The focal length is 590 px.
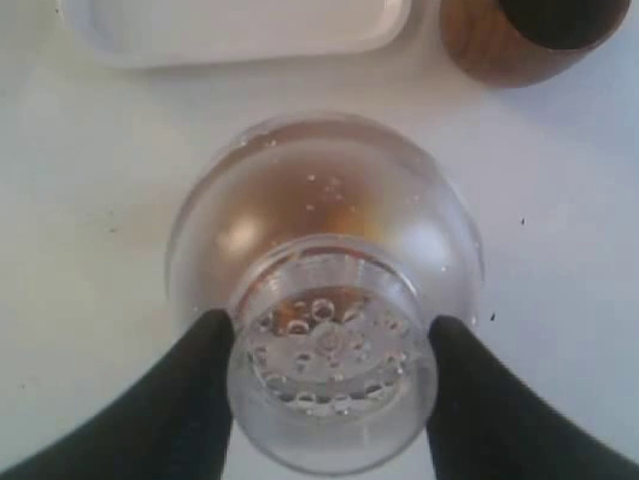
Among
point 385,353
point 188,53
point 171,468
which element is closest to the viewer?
point 171,468

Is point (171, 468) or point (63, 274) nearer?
point (171, 468)

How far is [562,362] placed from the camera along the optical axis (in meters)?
0.34

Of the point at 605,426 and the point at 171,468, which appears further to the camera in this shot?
the point at 605,426

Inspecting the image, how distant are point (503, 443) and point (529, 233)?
27.8 cm

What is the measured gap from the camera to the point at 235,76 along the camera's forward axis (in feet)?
1.02

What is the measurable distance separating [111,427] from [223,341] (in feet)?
0.10

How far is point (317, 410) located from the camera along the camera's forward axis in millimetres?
111

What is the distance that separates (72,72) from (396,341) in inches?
10.29

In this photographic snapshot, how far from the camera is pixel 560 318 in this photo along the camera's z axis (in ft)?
1.11

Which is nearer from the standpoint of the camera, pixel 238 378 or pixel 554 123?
pixel 238 378

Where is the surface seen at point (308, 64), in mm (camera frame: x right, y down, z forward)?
(-6, -94, 316)

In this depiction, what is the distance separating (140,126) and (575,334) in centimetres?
26.6

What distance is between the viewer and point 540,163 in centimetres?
33.3

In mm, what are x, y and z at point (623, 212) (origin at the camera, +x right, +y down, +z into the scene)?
(174, -16, 340)

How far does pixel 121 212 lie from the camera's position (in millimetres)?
310

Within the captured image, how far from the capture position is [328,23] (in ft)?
1.02

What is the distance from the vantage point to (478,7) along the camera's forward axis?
26.0 centimetres

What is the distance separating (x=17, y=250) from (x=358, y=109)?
191 mm

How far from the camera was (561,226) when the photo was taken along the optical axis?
0.34m

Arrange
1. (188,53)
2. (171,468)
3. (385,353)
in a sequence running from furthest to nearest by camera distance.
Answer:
(188,53) > (385,353) > (171,468)

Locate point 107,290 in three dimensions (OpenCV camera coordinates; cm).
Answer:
(-11.0, 2.6, 31.2)

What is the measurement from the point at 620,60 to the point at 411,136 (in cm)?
12.8
